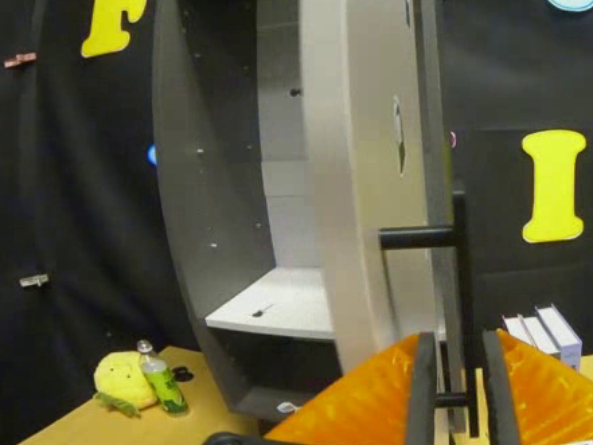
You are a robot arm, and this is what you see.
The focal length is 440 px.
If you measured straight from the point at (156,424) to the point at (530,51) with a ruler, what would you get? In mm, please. Approx. 1225 mm.
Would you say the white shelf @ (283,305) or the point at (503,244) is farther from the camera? The point at (503,244).
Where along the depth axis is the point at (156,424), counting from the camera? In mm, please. Approx. 780 mm.
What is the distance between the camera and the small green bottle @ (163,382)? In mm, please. Approx. 766 mm.
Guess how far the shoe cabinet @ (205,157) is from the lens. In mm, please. Approx. 656 mm.
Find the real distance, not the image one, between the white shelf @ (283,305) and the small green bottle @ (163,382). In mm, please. Approx. 339 mm.
